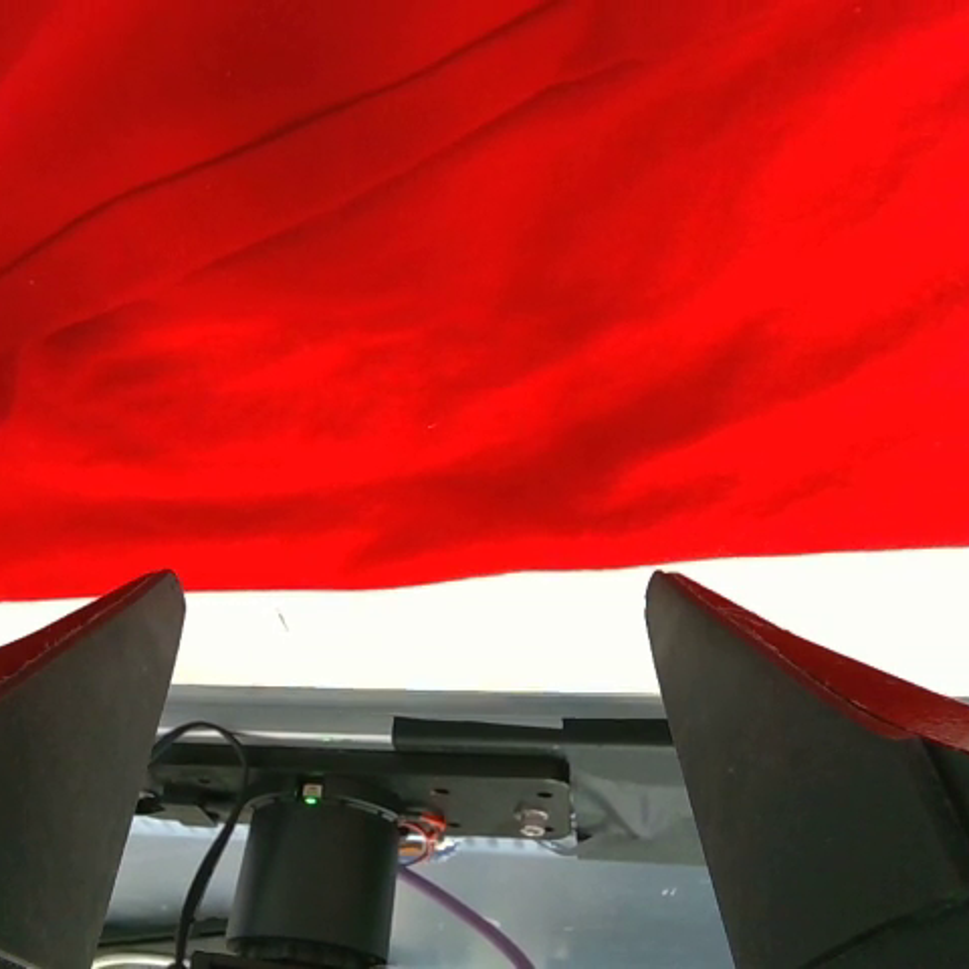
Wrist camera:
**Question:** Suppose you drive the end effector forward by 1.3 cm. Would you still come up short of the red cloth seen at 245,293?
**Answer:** yes

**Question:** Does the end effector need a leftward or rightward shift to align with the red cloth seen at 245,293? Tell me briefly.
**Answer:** Hmm, left.

